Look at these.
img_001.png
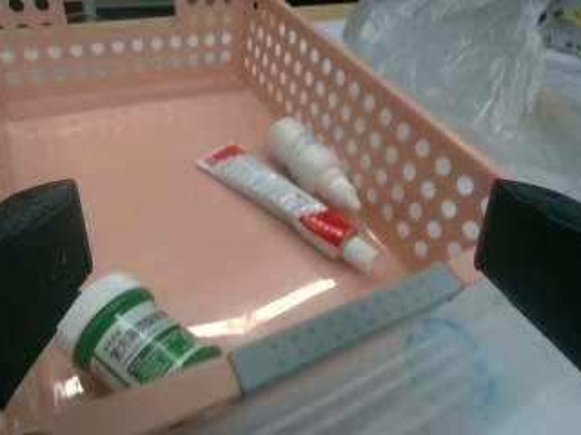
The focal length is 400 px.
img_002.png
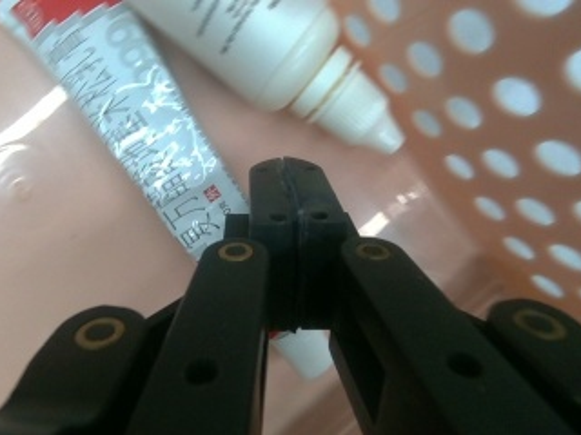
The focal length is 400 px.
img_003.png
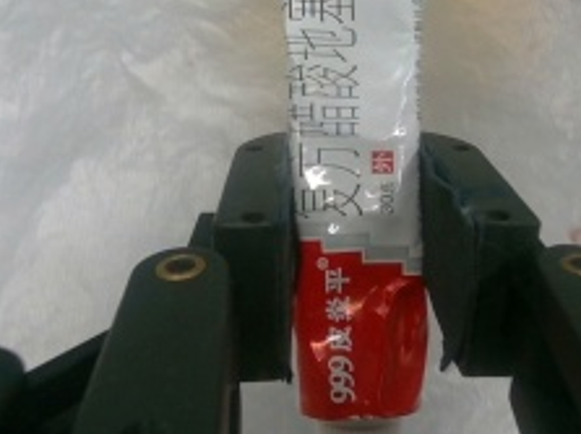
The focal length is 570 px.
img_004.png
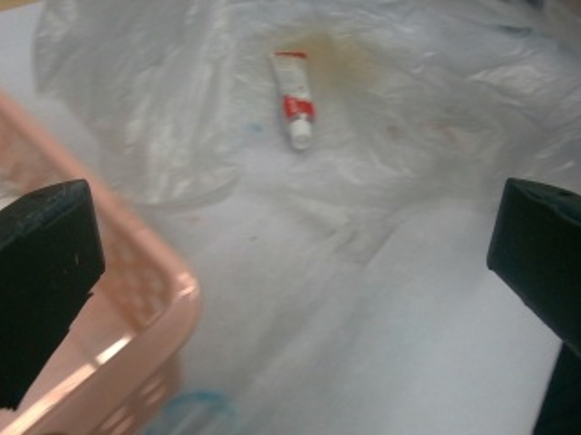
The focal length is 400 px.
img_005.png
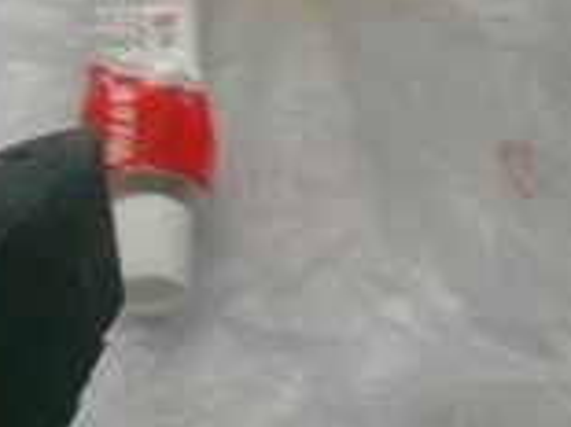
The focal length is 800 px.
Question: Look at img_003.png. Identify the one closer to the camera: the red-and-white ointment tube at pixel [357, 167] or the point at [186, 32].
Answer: the red-and-white ointment tube at pixel [357, 167]

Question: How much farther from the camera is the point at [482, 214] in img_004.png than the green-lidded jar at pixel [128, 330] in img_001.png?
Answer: 4.6 inches

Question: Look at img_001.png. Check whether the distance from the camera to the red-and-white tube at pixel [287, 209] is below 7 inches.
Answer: nope

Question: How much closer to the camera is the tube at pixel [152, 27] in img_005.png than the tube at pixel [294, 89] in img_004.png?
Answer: 5.3 inches

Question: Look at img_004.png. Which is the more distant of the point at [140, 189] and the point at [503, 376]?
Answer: the point at [140, 189]

